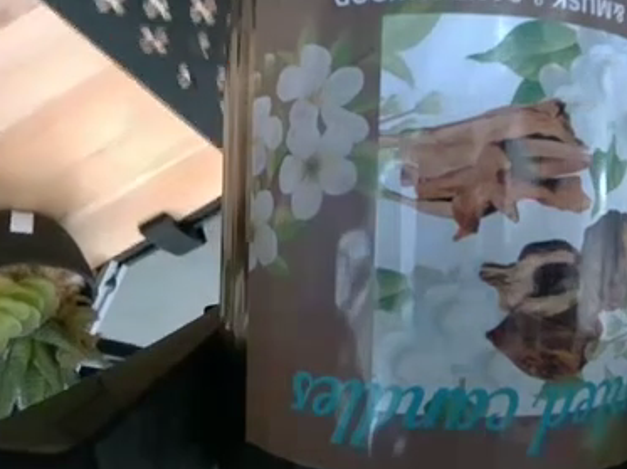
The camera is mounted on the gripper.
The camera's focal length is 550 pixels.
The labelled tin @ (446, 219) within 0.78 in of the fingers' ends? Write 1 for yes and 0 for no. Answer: 0
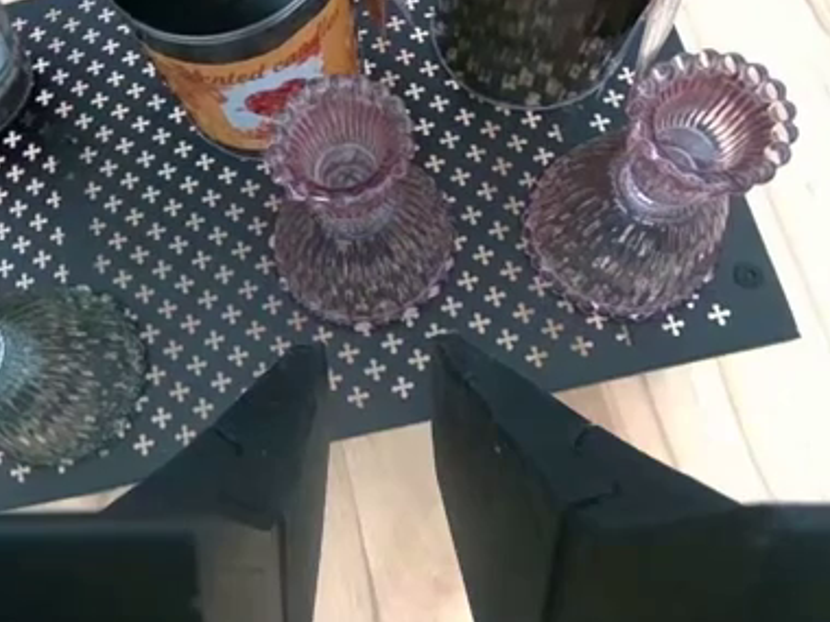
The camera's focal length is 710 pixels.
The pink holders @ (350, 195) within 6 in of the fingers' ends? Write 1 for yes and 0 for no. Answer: 1
